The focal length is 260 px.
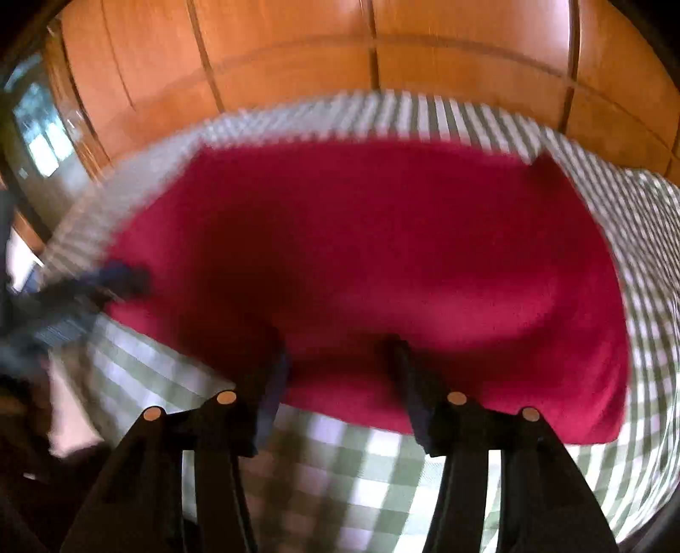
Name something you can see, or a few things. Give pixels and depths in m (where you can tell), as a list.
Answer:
- red cloth (361, 255): 0.161 m
- bright window (38, 141)

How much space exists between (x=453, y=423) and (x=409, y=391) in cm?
2.6

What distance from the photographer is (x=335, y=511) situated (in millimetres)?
101

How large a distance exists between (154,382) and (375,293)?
17.7 cm

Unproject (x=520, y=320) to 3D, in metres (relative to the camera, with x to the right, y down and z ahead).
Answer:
(0.106, 0.019, 0.125)

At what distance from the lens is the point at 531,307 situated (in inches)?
4.96

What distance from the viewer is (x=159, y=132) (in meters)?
0.563

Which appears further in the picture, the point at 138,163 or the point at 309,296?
the point at 138,163

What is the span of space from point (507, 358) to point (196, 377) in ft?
0.642

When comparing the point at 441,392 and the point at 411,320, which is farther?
the point at 411,320

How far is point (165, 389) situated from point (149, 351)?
1.64 inches

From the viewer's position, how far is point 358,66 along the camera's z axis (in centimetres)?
36.6

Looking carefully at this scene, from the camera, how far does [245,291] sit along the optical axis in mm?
163

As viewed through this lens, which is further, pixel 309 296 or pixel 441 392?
pixel 309 296

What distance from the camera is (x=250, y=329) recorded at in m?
0.150

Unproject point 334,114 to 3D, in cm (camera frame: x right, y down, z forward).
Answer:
(-0.6, -27.2, 34.8)

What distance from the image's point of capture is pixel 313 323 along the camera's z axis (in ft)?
0.479

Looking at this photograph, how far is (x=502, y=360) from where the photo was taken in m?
0.117
